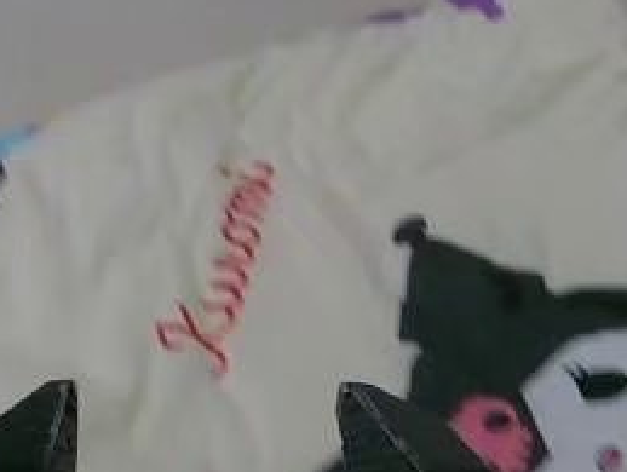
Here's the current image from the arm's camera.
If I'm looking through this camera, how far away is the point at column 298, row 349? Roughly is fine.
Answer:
50 cm from the camera.
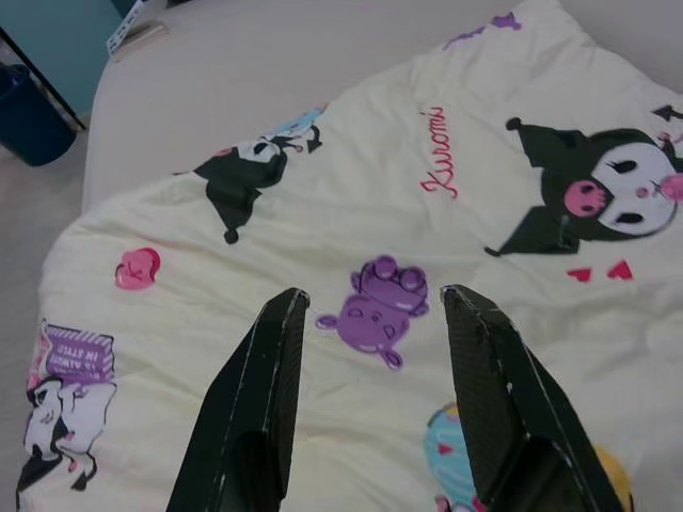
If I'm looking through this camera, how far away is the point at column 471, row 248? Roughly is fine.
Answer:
45 cm from the camera.
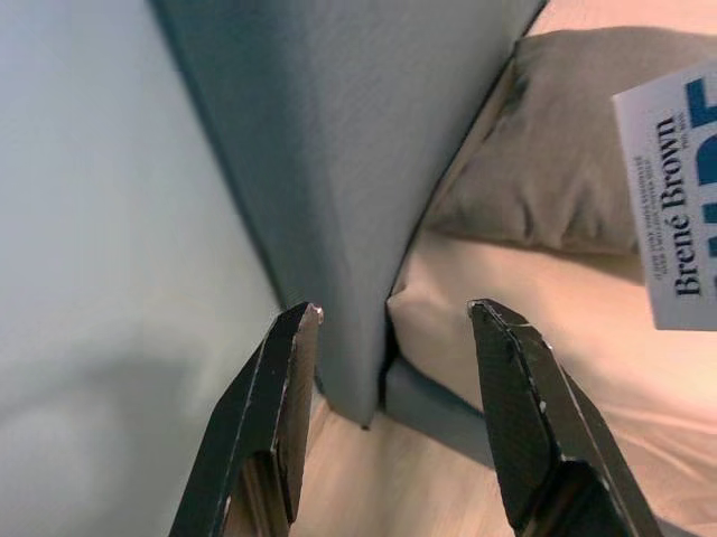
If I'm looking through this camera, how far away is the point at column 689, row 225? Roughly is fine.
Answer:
26 cm from the camera.
